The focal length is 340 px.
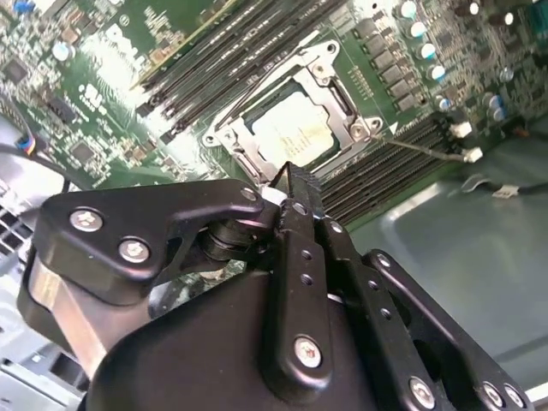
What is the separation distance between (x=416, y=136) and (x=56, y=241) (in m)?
0.22

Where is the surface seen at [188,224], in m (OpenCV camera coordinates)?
(-0.023, 0.006, 0.094)

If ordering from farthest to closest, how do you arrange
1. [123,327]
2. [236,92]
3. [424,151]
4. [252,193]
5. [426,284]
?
[424,151]
[236,92]
[426,284]
[252,193]
[123,327]

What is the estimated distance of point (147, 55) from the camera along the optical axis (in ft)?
0.67

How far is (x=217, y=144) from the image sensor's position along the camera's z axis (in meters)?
0.23

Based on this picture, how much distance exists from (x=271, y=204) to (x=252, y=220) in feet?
0.06

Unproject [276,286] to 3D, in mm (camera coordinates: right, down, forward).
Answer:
(1, 20, 82)

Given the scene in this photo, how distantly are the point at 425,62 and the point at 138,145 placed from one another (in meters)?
0.19

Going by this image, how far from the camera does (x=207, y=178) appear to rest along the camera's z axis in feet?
0.79

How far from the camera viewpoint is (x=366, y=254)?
0.411 ft

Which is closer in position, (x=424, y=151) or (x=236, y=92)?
(x=236, y=92)

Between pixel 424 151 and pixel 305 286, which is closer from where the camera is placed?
pixel 305 286

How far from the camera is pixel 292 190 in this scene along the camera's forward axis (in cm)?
14.6

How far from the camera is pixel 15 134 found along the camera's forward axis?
228 mm

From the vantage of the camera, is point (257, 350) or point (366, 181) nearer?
point (257, 350)

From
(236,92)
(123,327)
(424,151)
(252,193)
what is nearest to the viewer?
(123,327)

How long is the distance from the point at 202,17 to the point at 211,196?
0.14 m

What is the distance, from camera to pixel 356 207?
252mm

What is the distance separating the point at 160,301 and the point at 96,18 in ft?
0.74

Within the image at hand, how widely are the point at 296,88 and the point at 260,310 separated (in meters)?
0.16

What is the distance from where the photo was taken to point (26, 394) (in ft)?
0.71

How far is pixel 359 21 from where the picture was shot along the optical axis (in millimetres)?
198

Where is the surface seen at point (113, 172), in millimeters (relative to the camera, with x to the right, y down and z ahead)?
(-112, -21, 237)
